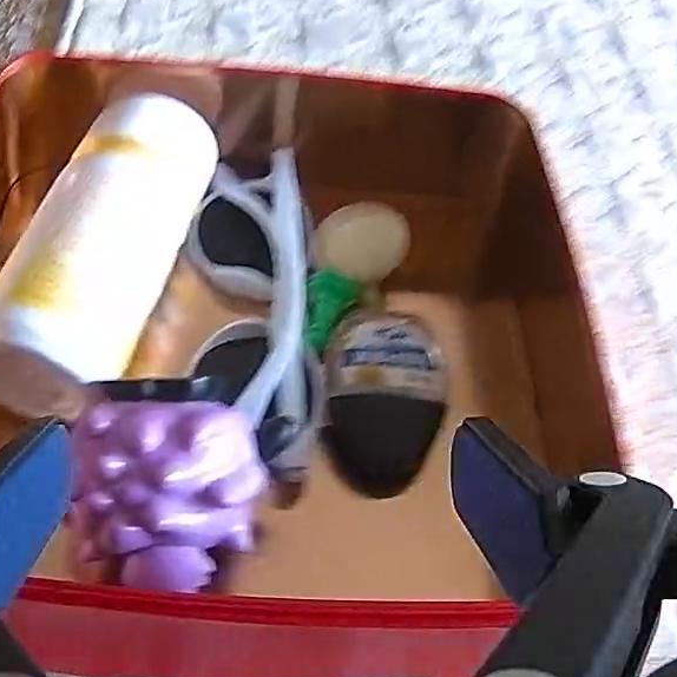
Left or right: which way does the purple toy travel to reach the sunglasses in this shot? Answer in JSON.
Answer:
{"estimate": "right"}
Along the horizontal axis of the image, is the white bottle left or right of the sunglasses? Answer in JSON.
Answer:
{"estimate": "left"}
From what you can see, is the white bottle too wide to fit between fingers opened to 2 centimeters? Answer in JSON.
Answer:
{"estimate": true}
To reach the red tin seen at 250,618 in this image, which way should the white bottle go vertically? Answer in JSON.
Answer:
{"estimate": "down"}
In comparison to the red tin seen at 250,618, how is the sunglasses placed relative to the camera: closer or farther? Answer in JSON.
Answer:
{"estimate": "farther"}
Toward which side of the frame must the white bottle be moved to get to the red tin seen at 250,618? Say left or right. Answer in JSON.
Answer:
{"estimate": "right"}
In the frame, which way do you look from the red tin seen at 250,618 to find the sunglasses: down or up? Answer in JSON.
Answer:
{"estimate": "up"}
